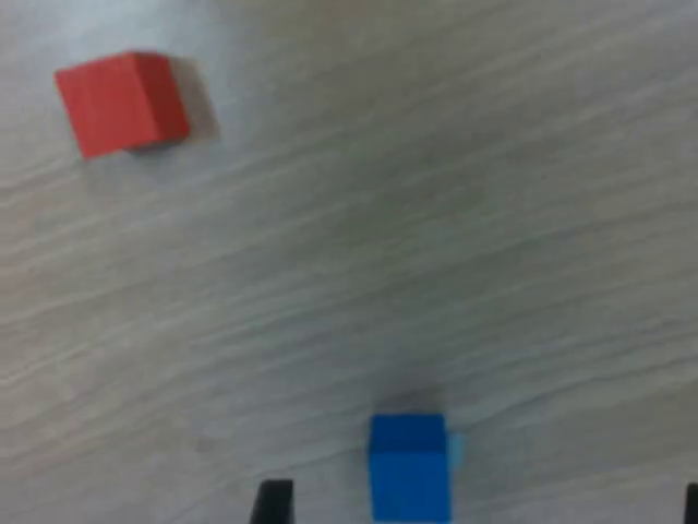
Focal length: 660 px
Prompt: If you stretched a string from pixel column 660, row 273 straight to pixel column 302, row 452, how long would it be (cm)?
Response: Roughly 13.6 centimeters in a straight line.

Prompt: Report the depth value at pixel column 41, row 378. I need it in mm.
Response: Somewhere near 244 millimeters.

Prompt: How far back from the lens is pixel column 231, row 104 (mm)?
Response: 212 millimeters or so.

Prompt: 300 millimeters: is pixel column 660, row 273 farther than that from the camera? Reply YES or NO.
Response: NO

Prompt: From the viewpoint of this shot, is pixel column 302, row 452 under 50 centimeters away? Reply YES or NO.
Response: YES

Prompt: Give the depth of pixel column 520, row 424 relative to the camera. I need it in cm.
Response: Depth: 23.1 centimeters.

